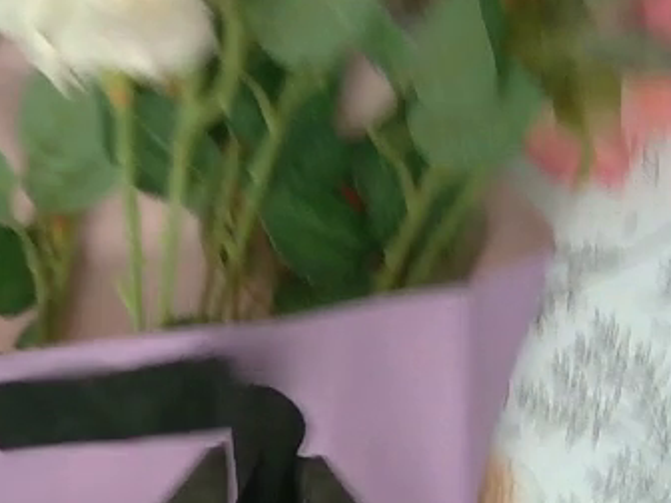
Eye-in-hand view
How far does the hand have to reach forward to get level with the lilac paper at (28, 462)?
Around 3 inches forward.
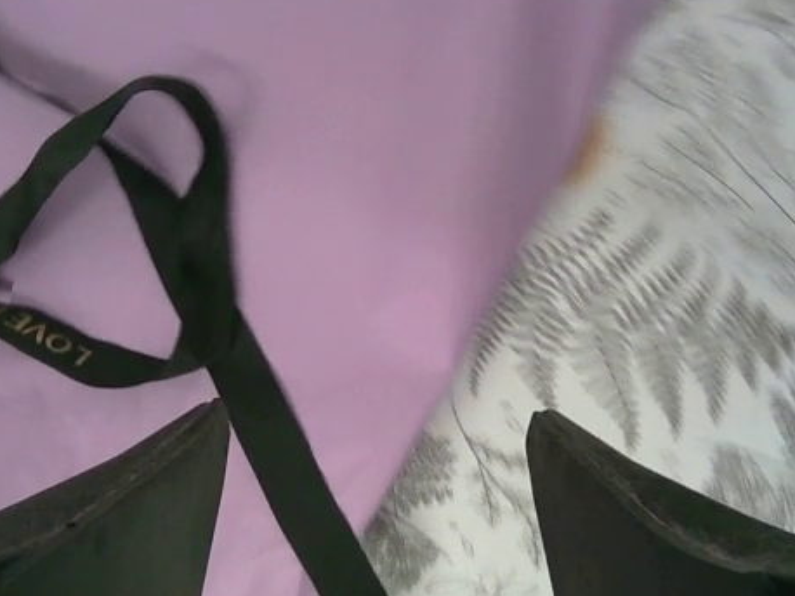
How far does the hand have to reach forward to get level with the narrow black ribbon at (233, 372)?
Around 4 inches forward.
